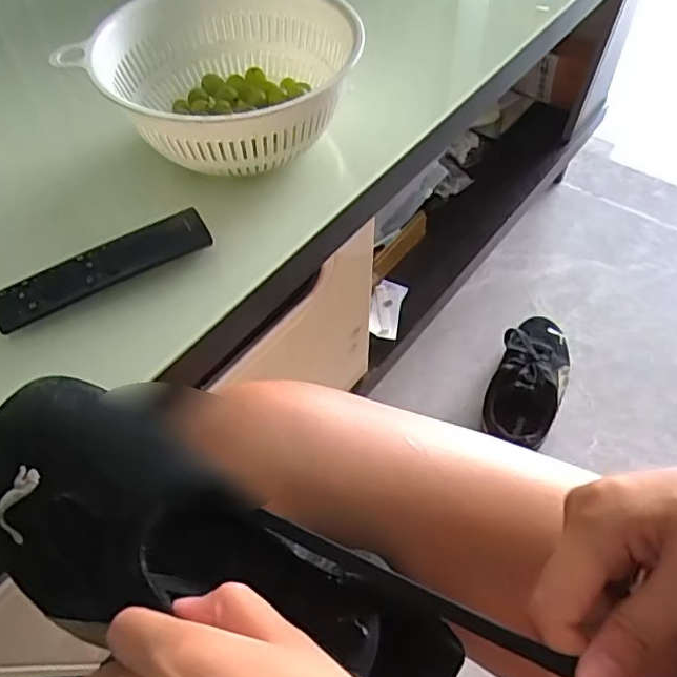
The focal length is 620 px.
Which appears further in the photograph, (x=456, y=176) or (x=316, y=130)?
(x=456, y=176)

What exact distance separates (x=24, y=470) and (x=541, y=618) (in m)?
0.20

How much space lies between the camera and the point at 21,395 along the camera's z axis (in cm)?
25.1

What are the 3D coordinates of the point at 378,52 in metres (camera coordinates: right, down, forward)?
(0.075, -0.530, 1.128)

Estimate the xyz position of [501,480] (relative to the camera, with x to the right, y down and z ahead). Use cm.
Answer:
(8.9, 7.7, 33.6)

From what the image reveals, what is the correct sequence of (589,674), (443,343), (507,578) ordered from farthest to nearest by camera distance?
(443,343)
(507,578)
(589,674)

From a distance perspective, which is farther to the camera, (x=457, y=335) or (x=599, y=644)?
(x=457, y=335)

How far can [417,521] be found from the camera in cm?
31.3

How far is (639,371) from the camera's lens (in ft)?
3.05

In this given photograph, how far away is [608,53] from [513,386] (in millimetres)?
641

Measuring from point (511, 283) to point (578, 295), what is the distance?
111 mm

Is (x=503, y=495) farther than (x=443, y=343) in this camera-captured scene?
No

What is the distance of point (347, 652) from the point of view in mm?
269

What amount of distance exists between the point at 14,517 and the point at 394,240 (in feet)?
2.05

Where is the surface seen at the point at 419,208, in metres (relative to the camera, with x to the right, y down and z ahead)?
(0.109, -0.174, 0.822)

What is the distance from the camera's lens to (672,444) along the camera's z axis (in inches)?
32.36

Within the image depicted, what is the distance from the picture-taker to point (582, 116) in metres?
1.09

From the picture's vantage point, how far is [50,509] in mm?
248

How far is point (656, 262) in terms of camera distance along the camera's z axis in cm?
107.0

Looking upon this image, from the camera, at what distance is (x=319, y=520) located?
1.007 ft

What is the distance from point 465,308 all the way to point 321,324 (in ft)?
1.21

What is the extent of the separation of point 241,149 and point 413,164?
176 millimetres

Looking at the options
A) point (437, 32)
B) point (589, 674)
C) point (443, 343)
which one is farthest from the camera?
point (437, 32)
